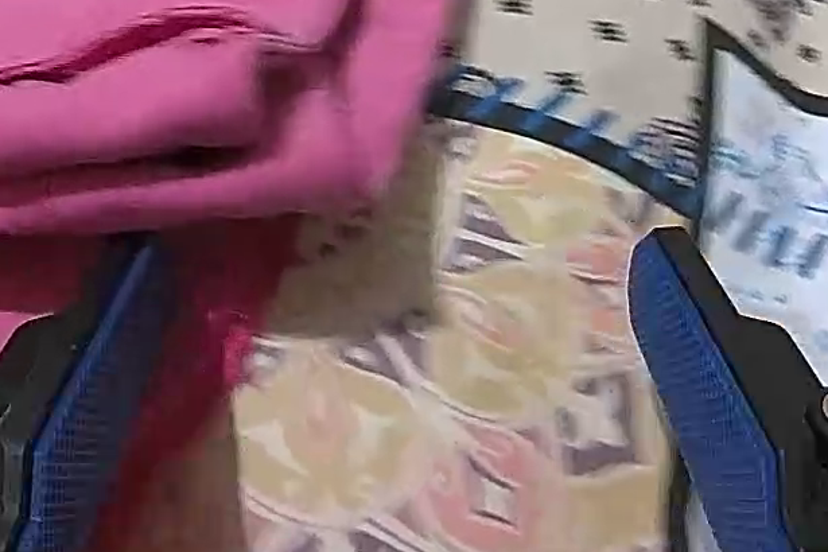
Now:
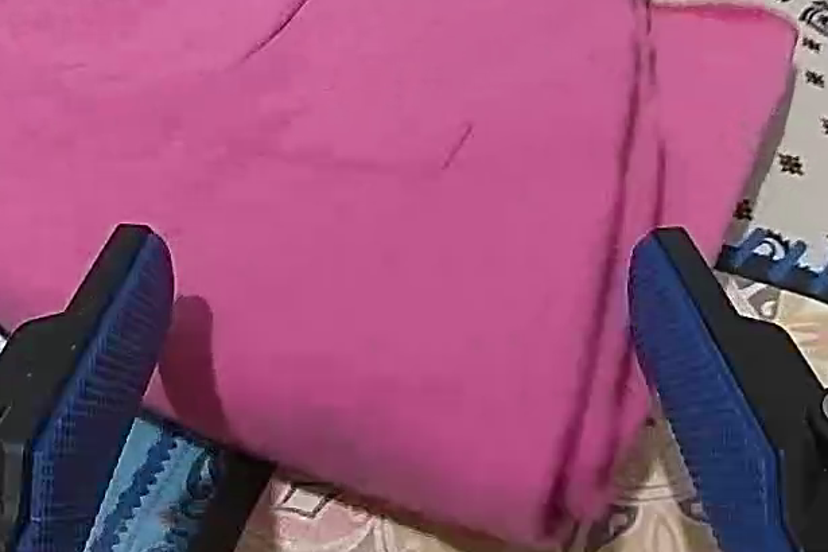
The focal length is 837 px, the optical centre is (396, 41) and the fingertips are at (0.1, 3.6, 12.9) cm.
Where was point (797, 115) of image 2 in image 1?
out of view
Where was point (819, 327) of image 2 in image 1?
[529, 166]
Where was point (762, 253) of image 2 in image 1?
[464, 90]
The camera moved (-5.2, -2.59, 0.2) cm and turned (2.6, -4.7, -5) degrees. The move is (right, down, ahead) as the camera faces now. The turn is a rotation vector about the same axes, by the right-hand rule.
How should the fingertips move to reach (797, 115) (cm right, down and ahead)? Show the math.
Same point in image 1: out of view, so can't triangulate
Depth by eye ≈ 19.4 cm
Right of the camera ≈ 10.2 cm
Down from the camera ≈ 1.9 cm
Offset = (right, down, depth) − fingertips = (10.2, 1.9, 19.4) − (0.1, 3.6, 12.9) = (10.1, -1.7, 6.5) cm
Is that point where the fingertips would close? no
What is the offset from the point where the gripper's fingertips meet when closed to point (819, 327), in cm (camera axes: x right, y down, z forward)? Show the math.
Same point in image 1: (529, 166)
Lens distortion: too large to triangulate
Depth by eye ≈ 14.8 cm
Right of the camera ≈ 8.7 cm
Down from the camera ≈ 5.9 cm
Offset = (right, down, depth) − fingertips = (8.7, 5.9, 14.8) − (0.1, 3.6, 12.9) = (8.6, 2.3, 1.9) cm
Is that point where the fingertips would close? no
